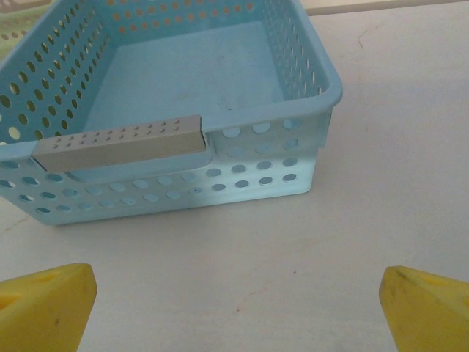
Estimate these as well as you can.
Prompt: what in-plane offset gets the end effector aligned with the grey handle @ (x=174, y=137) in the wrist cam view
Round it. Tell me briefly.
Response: About 3 cm left and 3 cm up.

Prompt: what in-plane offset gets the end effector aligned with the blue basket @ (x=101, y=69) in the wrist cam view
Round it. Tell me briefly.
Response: About 15 cm left and 3 cm up.

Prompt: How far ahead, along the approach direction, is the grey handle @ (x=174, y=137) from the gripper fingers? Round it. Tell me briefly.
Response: About 5 cm, forward only.

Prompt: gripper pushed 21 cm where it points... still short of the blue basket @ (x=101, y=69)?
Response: yes

